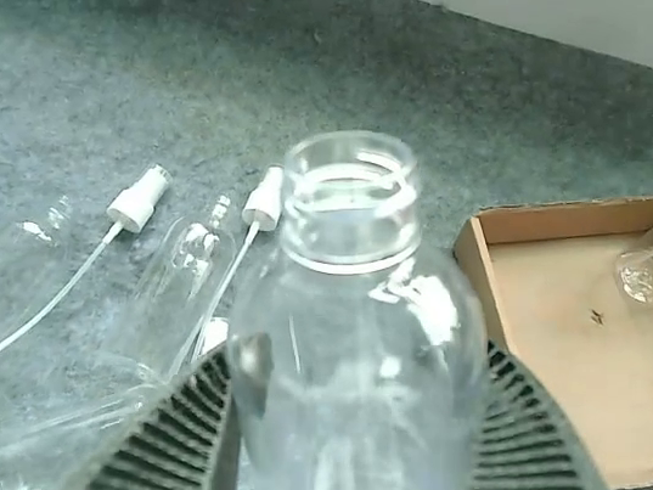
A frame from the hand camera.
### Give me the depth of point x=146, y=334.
around 31.6 cm

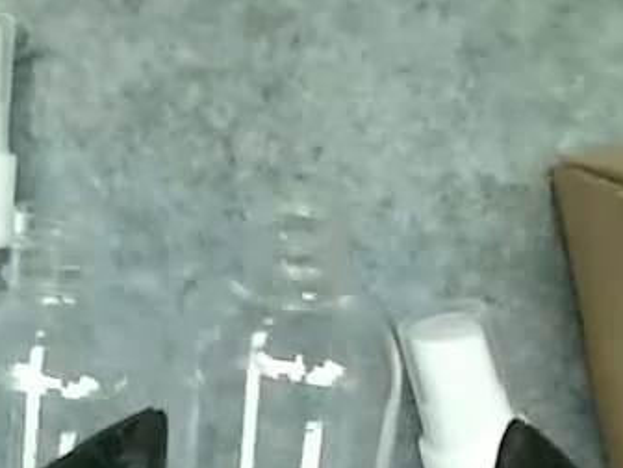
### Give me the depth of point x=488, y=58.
around 16.3 cm

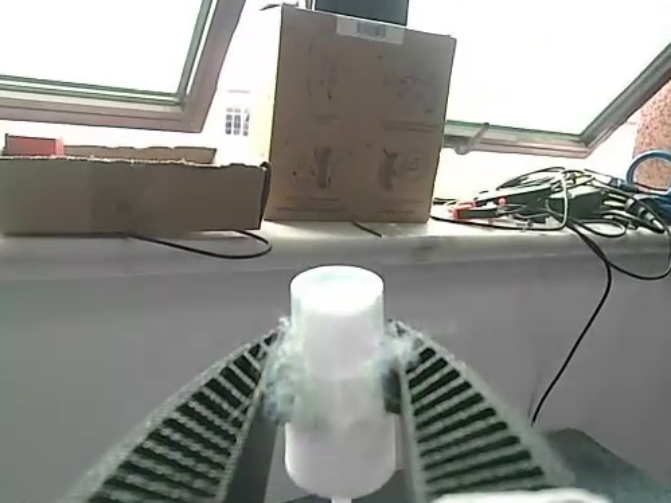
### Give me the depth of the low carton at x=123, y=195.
around 40.7 cm

